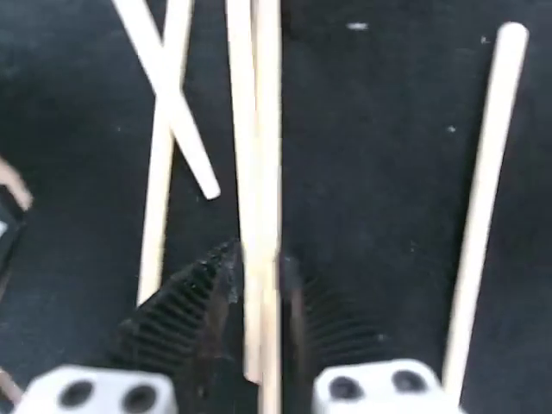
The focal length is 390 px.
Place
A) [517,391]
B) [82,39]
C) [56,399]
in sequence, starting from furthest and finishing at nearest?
[517,391] > [82,39] > [56,399]

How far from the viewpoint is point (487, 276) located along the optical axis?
0.12m

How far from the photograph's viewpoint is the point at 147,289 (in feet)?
0.41

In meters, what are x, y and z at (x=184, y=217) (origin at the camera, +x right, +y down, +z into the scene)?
(-0.030, 0.003, 0.117)

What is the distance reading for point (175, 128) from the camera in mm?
108

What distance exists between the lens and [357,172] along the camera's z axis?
11.3 cm

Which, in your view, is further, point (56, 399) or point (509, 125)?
point (509, 125)

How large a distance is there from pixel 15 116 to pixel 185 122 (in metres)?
0.05

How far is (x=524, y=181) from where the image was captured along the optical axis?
114 millimetres

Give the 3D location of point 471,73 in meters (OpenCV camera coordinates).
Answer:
(0.050, -0.036, 0.105)

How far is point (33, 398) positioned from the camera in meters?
0.07

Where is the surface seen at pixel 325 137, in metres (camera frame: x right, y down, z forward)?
(0.012, -0.020, 0.109)

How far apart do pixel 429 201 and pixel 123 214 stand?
0.09 metres

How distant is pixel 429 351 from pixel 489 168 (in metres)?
0.07

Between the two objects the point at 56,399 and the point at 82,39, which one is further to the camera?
the point at 82,39

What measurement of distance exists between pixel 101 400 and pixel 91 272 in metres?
0.06

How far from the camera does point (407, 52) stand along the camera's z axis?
10.2 centimetres

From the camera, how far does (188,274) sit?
10.9 cm

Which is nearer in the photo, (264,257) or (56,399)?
(56,399)

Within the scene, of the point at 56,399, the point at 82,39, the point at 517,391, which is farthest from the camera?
the point at 517,391

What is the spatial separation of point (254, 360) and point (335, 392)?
0.207 feet

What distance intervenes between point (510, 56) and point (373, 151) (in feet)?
0.14

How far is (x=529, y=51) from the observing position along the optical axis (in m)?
0.10
